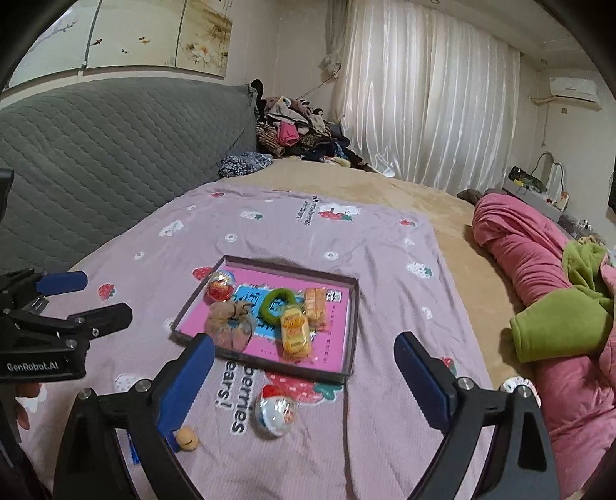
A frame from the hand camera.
When you look at this picture and think about how far things are from the camera, which would you say is nearer, the shallow dark tray at pixel (352,327) or the small tan ball at pixel (188,439)?
=> The small tan ball.
Would you say the point at (332,76) is behind the point at (507,282), depth-wise, from the camera's view? Yes or no?
=> Yes.
What's the range from the camera to the point at (296,205) in inches?
=> 32.6 in.
What is the depth value of the point at (404,423) in inches?
=> 10.4 in.
In terms of distance to the camera, which is greater: the point at (218,163) or the point at (175,356)?
=> The point at (218,163).
